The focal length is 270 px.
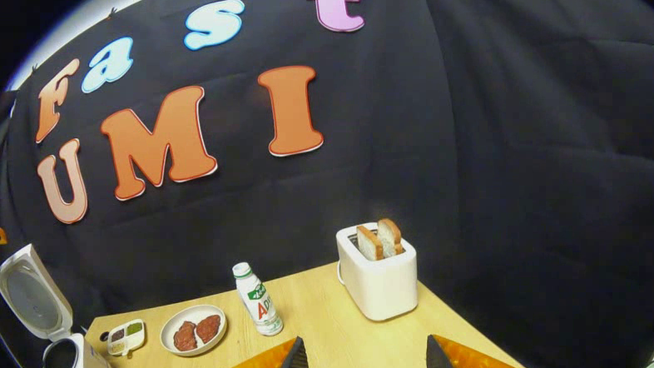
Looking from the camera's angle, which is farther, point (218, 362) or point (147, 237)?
point (147, 237)

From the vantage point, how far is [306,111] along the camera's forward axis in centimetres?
77.2

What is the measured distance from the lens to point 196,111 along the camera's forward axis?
0.690 metres

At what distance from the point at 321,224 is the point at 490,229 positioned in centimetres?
58.3

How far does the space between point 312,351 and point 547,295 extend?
0.739 m

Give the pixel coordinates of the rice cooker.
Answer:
(64,351)

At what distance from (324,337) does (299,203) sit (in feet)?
1.515

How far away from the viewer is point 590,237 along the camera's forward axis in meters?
0.431

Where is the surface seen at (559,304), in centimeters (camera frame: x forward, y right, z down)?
(50.3, 71.4, 39.2)

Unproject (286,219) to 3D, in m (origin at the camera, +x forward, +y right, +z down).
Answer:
(0.825, -0.128, 0.123)

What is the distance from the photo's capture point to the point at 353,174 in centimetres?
84.6

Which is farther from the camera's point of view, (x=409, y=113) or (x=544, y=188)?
(x=409, y=113)

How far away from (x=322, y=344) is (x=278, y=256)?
16.61 inches

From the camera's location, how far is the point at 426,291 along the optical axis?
561 millimetres

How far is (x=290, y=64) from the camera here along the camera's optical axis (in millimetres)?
729

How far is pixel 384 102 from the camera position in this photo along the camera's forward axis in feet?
2.660

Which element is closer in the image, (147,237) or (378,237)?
(378,237)

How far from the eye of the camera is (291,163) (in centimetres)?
79.4
